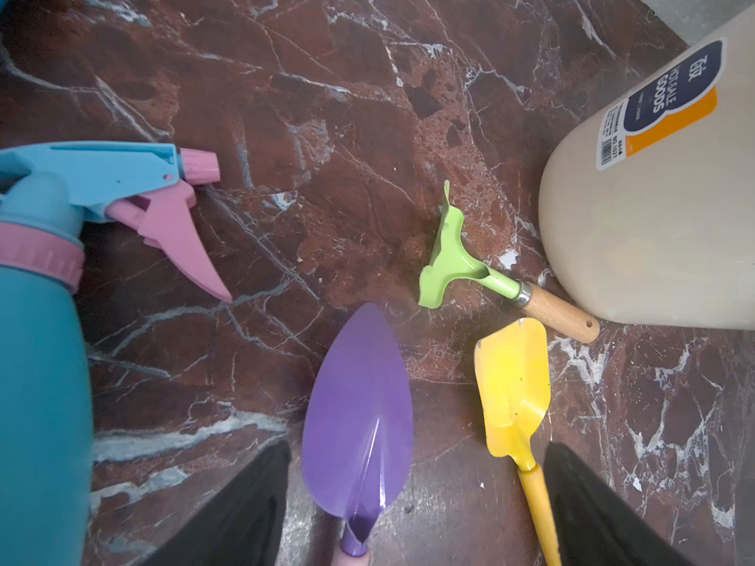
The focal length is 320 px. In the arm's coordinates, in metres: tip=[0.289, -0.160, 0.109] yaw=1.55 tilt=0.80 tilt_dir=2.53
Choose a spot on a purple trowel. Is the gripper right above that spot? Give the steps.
Purple trowel: pixel (355, 415)
Where the gripper would land: (341, 411)
Error right in the image ≈ 0.008 m
Error up in the image ≈ -0.003 m
Image right, in the arm's axes = (cos(yaw), sin(yaw)) = (cos(1.55), sin(1.55)) = (0.021, 1.000)
Image up, in the arm's axes = (-sin(yaw), cos(yaw)) = (-1.000, 0.021)
Move = error right × image right + error up × image up = 0.008 × (0.021, 1.000) + (-0.003) × (-1.000, 0.021) = (0.003, 0.008) m
Goal = tip + move = (0.289, -0.160) + (0.003, 0.008) = (0.292, -0.152) m
Distance to move = √(0.003² + 0.008²) = 0.009 m
Lined up (within 0.02 m)? 0.009 < 0.02, so yes
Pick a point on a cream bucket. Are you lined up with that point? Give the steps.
Cream bucket: pixel (699, 229)
Where the gripper would land: (341, 411)
Error right in the image ≈ 0.164 m
Error up in the image ≈ 0.086 m
Image right, in the arm's axes = (cos(yaw), sin(yaw)) = (cos(1.55), sin(1.55)) = (0.021, 1.000)
Image up, in the arm's axes = (-sin(yaw), cos(yaw)) = (-1.000, 0.021)
Move = error right × image right + error up × image up = 0.164 × (0.021, 1.000) + 0.086 × (-1.000, 0.021) = (-0.083, 0.166) m
Goal = tip + move = (0.289, -0.160) + (-0.083, 0.166) = (0.206, 0.006) m
Distance to move = √((-0.083)² + 0.166²) = 0.186 m
Lined up (within 0.02 m)? 0.186 ≥ 0.02, so no
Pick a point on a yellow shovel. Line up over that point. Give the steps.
Yellow shovel: pixel (512, 381)
Where the gripper would land: (341, 411)
Error right in the image ≈ 0.134 m
Error up in the image ≈ 0.003 m
Image right, in the arm's axes = (cos(yaw), sin(yaw)) = (cos(1.55), sin(1.55)) = (0.021, 1.000)
Image up, in the arm's axes = (-sin(yaw), cos(yaw)) = (-1.000, 0.021)
Move = error right × image right + error up × image up = 0.134 × (0.021, 1.000) + 0.003 × (-1.000, 0.021) = (0.000, 0.134) m
Goal = tip + move = (0.289, -0.160) + (0.000, 0.134) = (0.289, -0.026) m
Distance to move = √(0.000² + 0.134²) = 0.134 m
Lined up before moving (within 0.02 m)? 0.134 ≥ 0.02, so no
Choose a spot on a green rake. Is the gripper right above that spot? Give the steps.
Green rake: pixel (449, 253)
Where the gripper would land: (341, 411)
Error right in the image ≈ 0.075 m
Error up in the image ≈ 0.087 m
Image right, in the arm's axes = (cos(yaw), sin(yaw)) = (cos(1.55), sin(1.55)) = (0.021, 1.000)
Image up, in the arm's axes = (-sin(yaw), cos(yaw)) = (-1.000, 0.021)
Move = error right × image right + error up × image up = 0.075 × (0.021, 1.000) + 0.087 × (-1.000, 0.021) = (-0.085, 0.077) m
Goal = tip + move = (0.289, -0.160) + (-0.085, 0.077) = (0.204, -0.083) m
Distance to move = √((-0.085)² + 0.077²) = 0.115 m
Lined up (within 0.02 m)? 0.115 ≥ 0.02, so no
